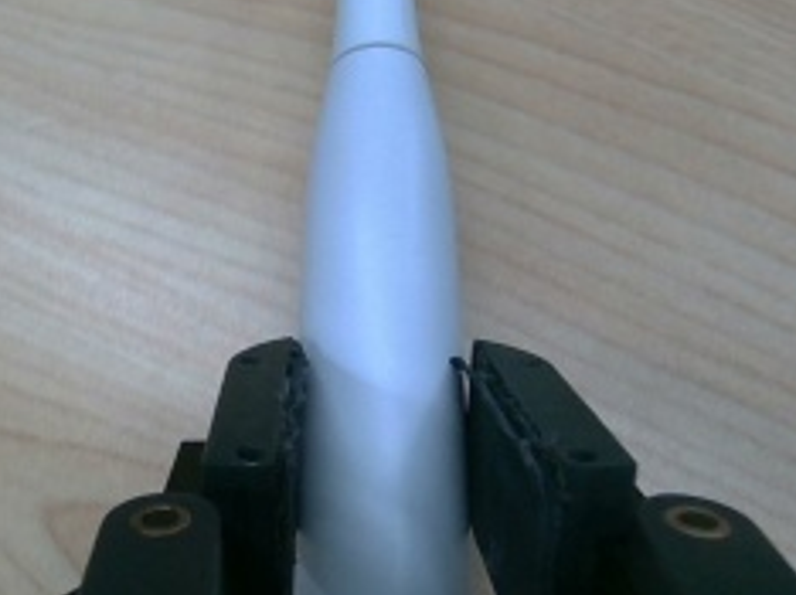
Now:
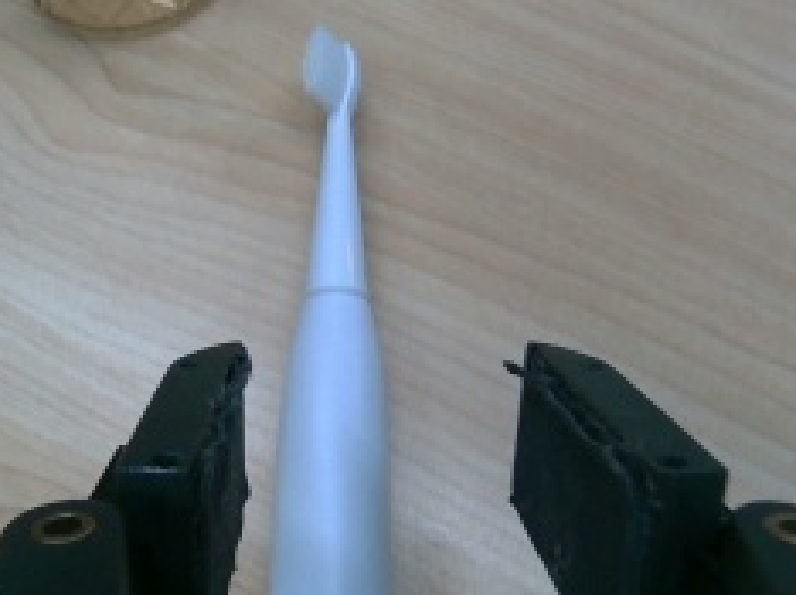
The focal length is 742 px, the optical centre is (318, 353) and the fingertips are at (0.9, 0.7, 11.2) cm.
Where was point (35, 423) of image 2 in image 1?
out of view
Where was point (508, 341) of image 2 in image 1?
[589, 179]
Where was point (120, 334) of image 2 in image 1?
[80, 191]
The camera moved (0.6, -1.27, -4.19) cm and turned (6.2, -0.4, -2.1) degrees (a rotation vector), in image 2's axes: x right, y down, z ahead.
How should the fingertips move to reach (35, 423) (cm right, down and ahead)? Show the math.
In image 1: out of view, so can't triangulate
Estimated depth ≈ 18.0 cm
Right of the camera = (x - centre x) · depth / focal length = (35 - 318) · 18.0 / 742 = -6.9 cm
Down from the camera = (y - centre y) · depth / focal length = (423 - 353) · 18.0 / 742 = 1.7 cm
From the fingertips = (right, down, depth) - fingertips = (-6.9, 1.7, 18.0) - (0.9, 0.7, 11.2) = (-7.8, 1.0, 6.8) cm
Is that point where the fingertips would close? no
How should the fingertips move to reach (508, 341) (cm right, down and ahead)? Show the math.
In image 1: (589, 179)
Lens distortion: small
Corrected for the turn = (589, 179) rotated by (-6.2, 0.4, 2.1) degrees = (594, 271)
Shift in x = 594 - 508 = 86 px
Pixels from centre = 594 - 318 = 276 px
Depth = (focal length · move right - pixels from centre · move ahead) / shift = (742 · 0.6 - 276 · (-4.19)) / 86 = (445.2 - (-1156.44)) / 86 = 1601.64 / 86 = 18.6 cm
Right of the camera = (x - centre x) · depth / focal length = (508 - 318) · 18.6 / 742 = 4.8 cm
Down from the camera = (y - centre y) · depth / focal length = (341 - 353) · 18.6 / 742 = -0.3 cm
From the fingertips = (right, down, depth) - fingertips = (4.8, -0.3, 18.6) - (0.9, 0.7, 11.2) = (3.9, -1.0, 7.4) cm
Is that point where the fingertips would close? no
